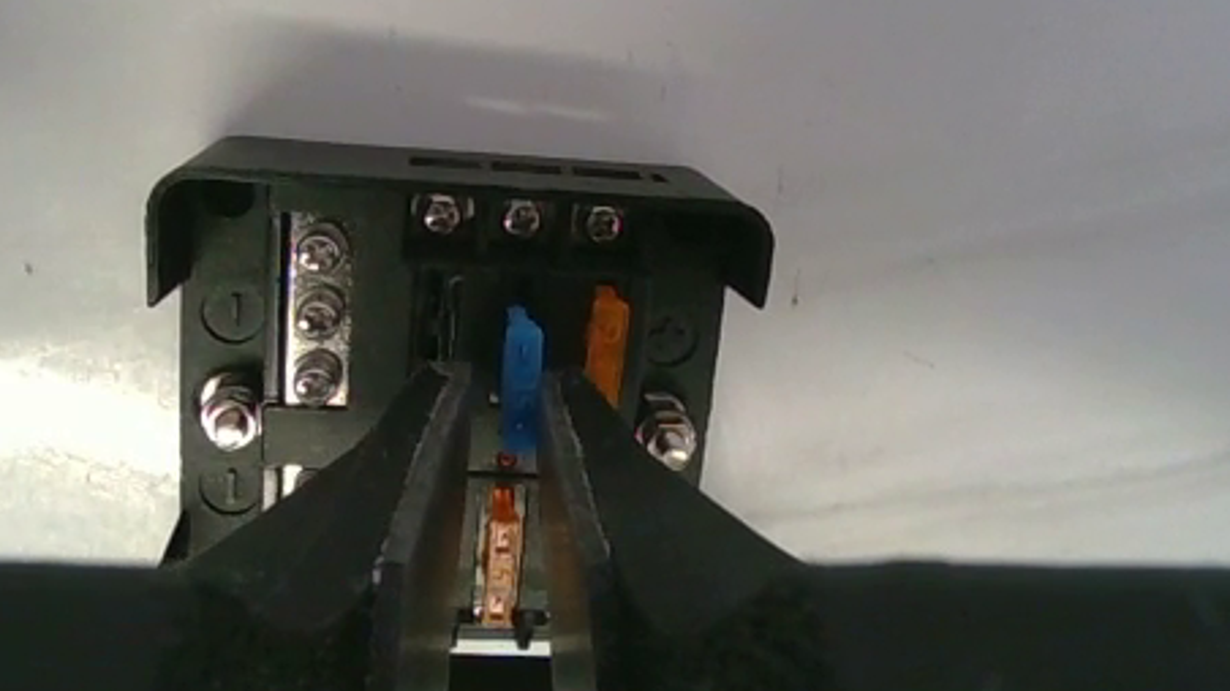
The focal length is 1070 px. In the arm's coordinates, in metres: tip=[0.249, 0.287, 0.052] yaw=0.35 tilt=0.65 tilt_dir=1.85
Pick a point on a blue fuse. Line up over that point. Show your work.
Blue fuse: pixel (523, 346)
Spot straight below the gripper: (481, 381)
Error right in the image: about 0.006 m
Error up in the image: about 0.005 m
Image right, in the arm's axes = (cos(yaw), sin(yaw)) = (cos(0.35), sin(0.35)) = (0.939, 0.343)
Image up, in the arm's axes = (-sin(yaw), cos(yaw)) = (-0.343, 0.939)
Move = error right * image right + error up * image up = 0.006 * (0.939, 0.343) + 0.005 * (-0.343, 0.939) = (0.004, 0.007) m
Target = tip + move = (0.249, 0.287) + (0.004, 0.007) = (0.253, 0.294) m
Length of the move = sqrt(0.004^2 + 0.007^2) = 0.008 m
Lined up before moving (within 0.02 m)? 0.008 < 0.02, so yes
